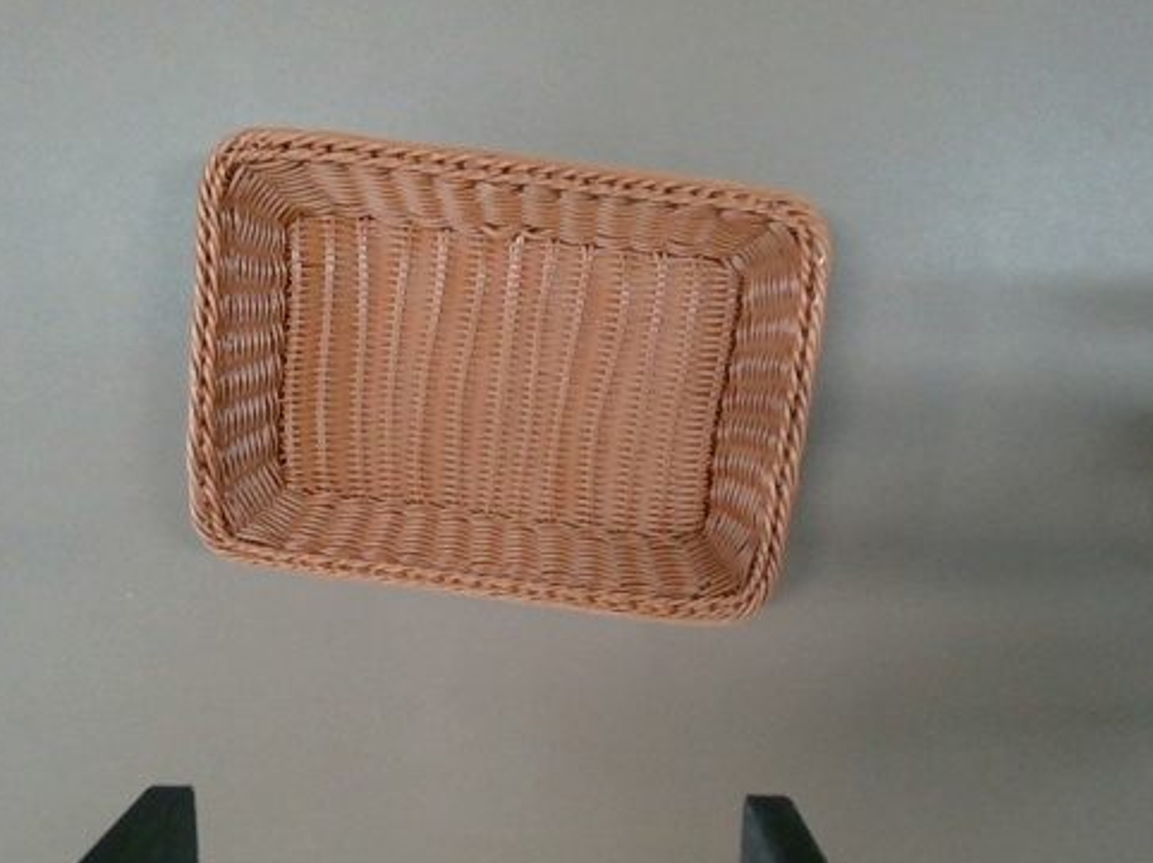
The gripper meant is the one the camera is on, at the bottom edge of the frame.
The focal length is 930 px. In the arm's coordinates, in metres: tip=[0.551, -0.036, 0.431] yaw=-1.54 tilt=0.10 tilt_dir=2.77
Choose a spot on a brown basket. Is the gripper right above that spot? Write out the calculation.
Brown basket: pixel (498, 376)
Going straight down, the gripper lands at: (538, 475)
Gap right in the picture ≈ -0.023 m
Gap up in the picture ≈ 0.062 m
Picture right, in the arm's axes = (cos(yaw), sin(yaw)) = (cos(-1.54), sin(-1.54)) = (0.031, -1.000)
Picture up, in the arm's axes = (-sin(yaw), cos(yaw)) = (1.000, 0.031)
Move = gap right · picture right + gap up · picture up = -0.023 · (0.031, -1.000) + 0.062 · (1.000, 0.031) = (0.061, 0.025) m
Target = tip + move = (0.551, -0.036) + (0.061, 0.025) = (0.612, -0.011) m
Length of the move = √(0.061² + 0.025²) = 0.066 m
Lined up (within 0.02 m)? 0.066 ≥ 0.02, so no
